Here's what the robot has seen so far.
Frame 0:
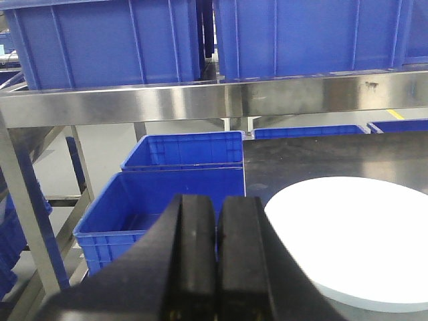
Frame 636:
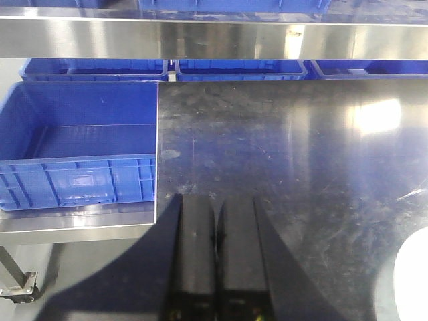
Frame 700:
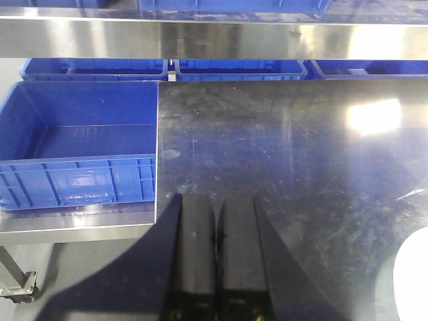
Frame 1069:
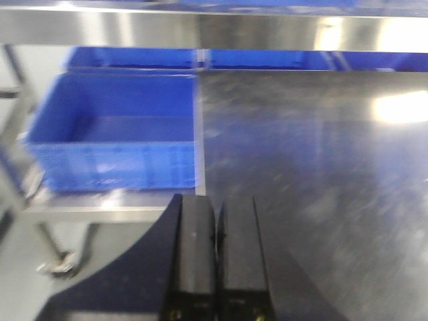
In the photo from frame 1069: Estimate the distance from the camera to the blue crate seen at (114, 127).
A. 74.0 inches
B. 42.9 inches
B. 42.9 inches
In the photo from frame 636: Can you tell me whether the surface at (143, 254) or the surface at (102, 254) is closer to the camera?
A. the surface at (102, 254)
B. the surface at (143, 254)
B. the surface at (143, 254)
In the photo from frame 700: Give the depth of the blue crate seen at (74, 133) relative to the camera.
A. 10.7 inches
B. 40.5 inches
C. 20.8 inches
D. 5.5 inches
B. 40.5 inches
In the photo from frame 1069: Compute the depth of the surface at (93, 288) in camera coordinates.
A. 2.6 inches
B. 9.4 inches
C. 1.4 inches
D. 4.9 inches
A. 2.6 inches
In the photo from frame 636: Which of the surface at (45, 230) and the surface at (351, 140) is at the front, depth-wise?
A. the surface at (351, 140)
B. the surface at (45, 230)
A. the surface at (351, 140)
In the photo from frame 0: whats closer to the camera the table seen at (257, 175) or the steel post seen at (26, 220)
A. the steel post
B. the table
B. the table
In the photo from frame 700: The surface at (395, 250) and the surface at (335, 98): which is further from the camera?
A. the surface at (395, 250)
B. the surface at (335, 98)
B. the surface at (335, 98)
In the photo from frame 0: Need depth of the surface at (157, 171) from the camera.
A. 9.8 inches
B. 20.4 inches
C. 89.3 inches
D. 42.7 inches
D. 42.7 inches
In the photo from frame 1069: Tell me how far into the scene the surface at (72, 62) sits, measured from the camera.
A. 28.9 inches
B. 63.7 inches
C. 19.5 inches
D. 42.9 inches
D. 42.9 inches
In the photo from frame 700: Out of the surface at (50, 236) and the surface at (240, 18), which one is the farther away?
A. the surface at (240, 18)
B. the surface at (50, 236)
B. the surface at (50, 236)
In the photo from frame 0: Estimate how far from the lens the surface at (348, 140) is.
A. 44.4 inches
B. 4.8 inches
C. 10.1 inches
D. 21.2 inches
D. 21.2 inches
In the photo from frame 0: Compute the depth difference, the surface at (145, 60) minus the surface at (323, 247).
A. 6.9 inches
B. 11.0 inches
B. 11.0 inches
